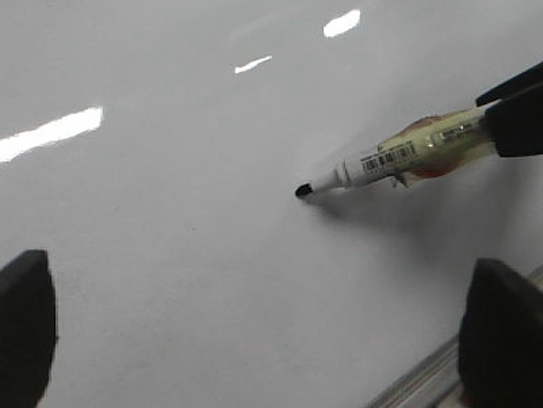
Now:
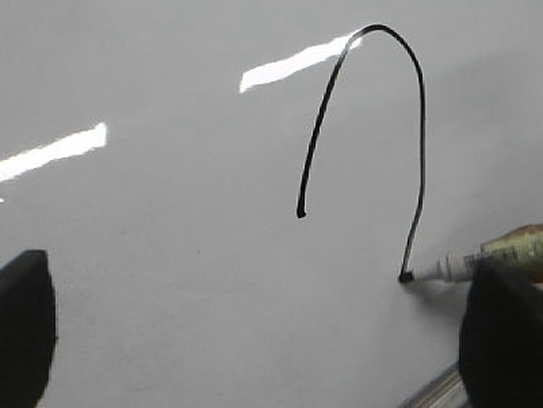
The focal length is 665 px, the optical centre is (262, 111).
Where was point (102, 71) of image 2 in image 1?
[96, 47]
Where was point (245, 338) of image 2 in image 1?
[242, 315]
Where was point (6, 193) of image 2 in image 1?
[0, 170]
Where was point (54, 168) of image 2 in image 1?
[49, 146]
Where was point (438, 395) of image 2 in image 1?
[433, 371]
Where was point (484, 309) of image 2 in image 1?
on the gripper
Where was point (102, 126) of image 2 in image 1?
[97, 103]
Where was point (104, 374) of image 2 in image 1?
[101, 352]
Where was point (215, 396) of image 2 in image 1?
[212, 373]
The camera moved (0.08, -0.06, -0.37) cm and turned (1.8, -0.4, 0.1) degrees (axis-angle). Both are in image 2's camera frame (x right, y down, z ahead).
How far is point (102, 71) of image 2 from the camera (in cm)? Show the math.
In image 1: (96, 47)
Lens distortion: small
Without the rotation = (96, 47) rotated by (-1.8, 0.4, -0.1) degrees = (101, 68)
Parallax in y = 68 - 71 = -3 px, too small to triangulate
Estimated depth: about 27.0 cm
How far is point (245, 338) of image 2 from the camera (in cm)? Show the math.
In image 1: (242, 315)
Lens distortion: small
Without the rotation = (242, 315) rotated by (-1.8, 0.4, -0.1) degrees = (247, 338)
Parallax in x = 247 - 245 = 2 px, too small to triangulate
Estimated depth: about 28.6 cm
